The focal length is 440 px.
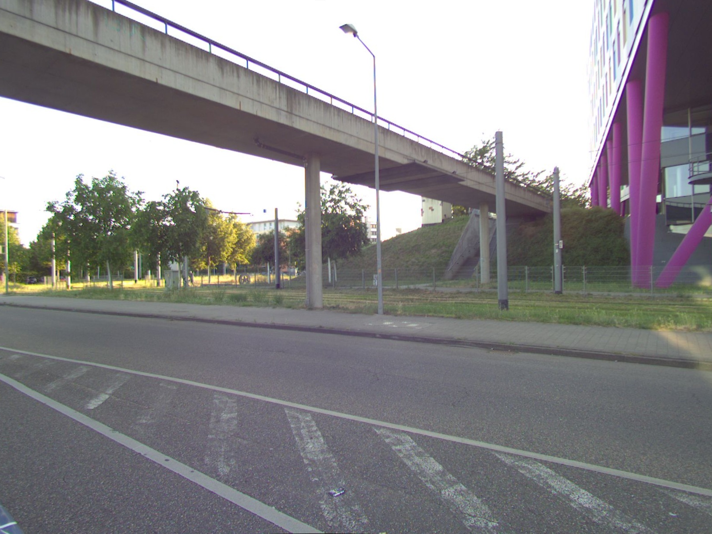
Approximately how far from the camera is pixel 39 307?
19.8 meters

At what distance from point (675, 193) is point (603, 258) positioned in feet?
31.1

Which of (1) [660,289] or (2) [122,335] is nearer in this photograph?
(2) [122,335]

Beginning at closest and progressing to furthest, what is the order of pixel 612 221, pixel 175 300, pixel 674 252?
pixel 175 300
pixel 674 252
pixel 612 221

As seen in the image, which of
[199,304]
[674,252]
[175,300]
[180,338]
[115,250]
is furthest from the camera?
[674,252]

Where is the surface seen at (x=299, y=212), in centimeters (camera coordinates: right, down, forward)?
(-478, -450, 3701)

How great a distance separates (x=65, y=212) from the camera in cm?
2643

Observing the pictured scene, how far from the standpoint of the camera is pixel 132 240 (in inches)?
889

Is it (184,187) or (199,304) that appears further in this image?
(184,187)

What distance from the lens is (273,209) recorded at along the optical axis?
31666 millimetres

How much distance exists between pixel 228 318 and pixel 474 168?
17900 millimetres

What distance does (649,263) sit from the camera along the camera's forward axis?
24.7 m

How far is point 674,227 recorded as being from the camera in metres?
32.6

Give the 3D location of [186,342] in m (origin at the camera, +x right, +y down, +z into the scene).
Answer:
(-3.78, 1.64, 9.67)

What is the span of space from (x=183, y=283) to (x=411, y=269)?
66.6 feet

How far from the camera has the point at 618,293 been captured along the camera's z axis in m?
22.6

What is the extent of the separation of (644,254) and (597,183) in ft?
111

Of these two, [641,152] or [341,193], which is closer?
[641,152]

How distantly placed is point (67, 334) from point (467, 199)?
25072 mm

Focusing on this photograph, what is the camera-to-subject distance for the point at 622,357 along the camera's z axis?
318 inches

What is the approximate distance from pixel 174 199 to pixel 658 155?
24110 mm

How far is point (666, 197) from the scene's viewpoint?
32.6 meters

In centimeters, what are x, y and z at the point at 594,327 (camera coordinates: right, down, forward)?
(564, 139, 1099)
